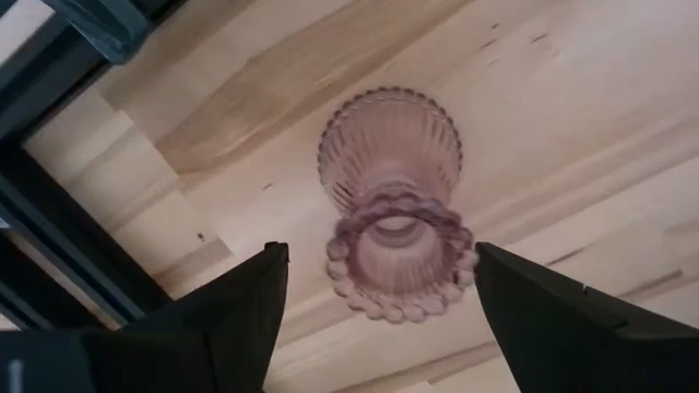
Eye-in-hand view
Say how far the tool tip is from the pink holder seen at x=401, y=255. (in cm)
1.5 cm
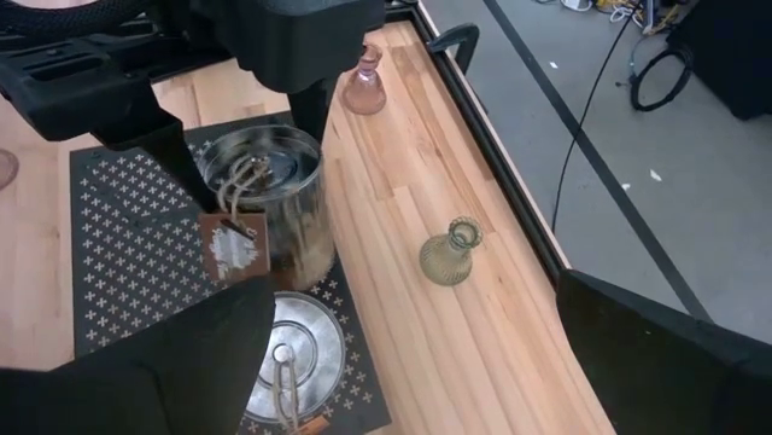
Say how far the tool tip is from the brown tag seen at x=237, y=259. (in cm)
15.2 cm
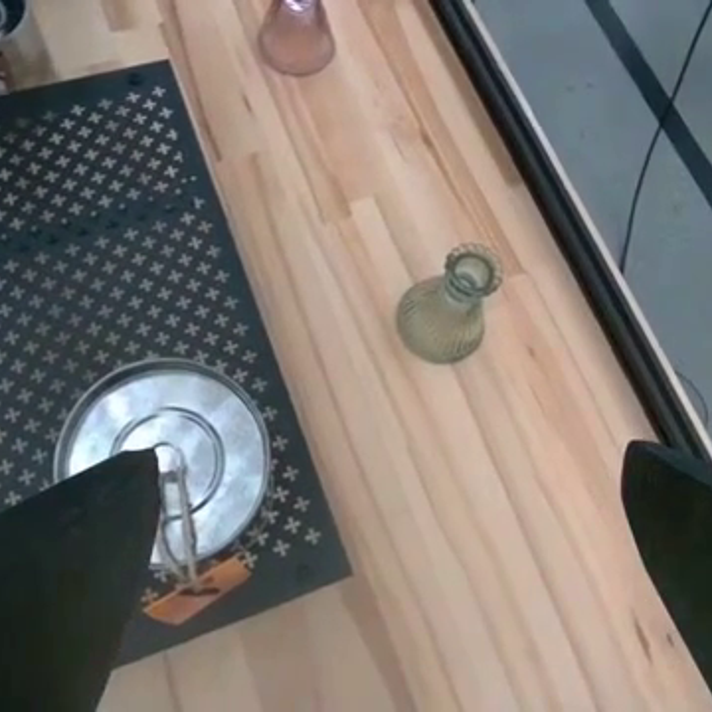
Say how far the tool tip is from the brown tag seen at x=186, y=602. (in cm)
14.9 cm
